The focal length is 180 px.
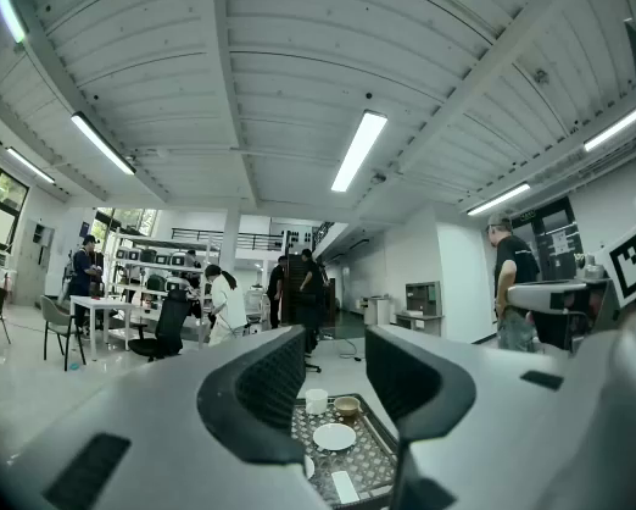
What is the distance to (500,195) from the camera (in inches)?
86.12

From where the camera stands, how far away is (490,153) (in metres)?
1.675

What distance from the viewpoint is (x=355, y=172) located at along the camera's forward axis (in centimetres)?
190.3

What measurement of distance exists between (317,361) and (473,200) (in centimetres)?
419.8

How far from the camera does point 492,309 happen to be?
9.623 feet

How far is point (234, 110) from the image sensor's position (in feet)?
4.644

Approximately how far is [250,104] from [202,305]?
2695 mm

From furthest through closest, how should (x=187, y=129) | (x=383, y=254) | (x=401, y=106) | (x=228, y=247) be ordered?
(x=383, y=254) > (x=228, y=247) > (x=187, y=129) > (x=401, y=106)

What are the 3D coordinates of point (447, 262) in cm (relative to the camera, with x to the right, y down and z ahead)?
(238.1, 19.3, 295.2)

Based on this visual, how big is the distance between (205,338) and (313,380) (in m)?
1.768

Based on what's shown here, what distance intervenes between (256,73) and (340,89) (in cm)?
76.5

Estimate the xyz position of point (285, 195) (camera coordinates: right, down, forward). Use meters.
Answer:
(-0.625, -1.114, 3.375)

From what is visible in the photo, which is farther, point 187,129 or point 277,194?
point 277,194

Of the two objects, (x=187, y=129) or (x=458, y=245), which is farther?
(x=458, y=245)

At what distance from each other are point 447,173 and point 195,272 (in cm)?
429.6

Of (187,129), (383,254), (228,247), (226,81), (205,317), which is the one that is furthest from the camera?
(383,254)

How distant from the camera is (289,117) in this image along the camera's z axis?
1628 mm

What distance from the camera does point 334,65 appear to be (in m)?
1.044

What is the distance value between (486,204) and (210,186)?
16.554ft

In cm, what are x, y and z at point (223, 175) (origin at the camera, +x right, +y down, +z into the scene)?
(-156.1, -126.6, 268.6)

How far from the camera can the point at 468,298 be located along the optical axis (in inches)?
113.61

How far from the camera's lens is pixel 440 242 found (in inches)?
118.47

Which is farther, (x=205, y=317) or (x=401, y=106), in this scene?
(x=205, y=317)
